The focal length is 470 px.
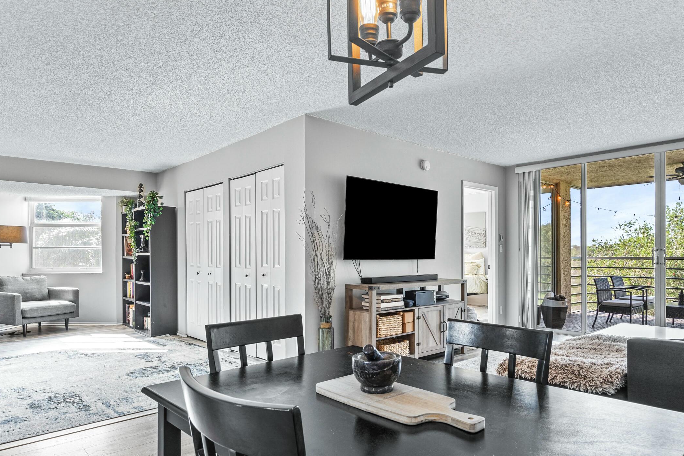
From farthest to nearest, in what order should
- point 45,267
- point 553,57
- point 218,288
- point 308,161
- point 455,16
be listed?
point 45,267 > point 218,288 > point 308,161 > point 553,57 > point 455,16

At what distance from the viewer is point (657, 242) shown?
16.8 ft

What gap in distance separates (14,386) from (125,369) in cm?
86

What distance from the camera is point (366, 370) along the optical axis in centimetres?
141

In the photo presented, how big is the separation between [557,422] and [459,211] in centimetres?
511

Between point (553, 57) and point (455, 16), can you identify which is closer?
point (455, 16)

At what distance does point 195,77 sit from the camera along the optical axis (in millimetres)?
3654

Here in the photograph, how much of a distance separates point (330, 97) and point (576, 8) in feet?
6.96

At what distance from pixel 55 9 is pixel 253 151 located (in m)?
2.76

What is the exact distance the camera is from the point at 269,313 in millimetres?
5034

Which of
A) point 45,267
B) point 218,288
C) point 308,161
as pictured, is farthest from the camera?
point 45,267

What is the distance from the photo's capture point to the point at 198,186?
6.54 metres

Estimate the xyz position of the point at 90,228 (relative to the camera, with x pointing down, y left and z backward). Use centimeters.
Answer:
(2, 418, -852)

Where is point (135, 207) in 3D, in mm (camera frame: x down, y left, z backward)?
(-307, 3055, -7509)

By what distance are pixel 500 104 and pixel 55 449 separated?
4057mm

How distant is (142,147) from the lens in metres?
6.00

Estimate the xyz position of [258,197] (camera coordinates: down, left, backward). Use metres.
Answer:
(-0.33, 0.87, -5.25)

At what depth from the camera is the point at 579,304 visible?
20.4ft

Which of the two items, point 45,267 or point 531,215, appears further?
point 45,267

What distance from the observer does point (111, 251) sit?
8374 mm

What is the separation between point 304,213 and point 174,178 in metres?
3.43

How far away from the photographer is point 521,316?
647 cm

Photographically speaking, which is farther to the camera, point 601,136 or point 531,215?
point 531,215
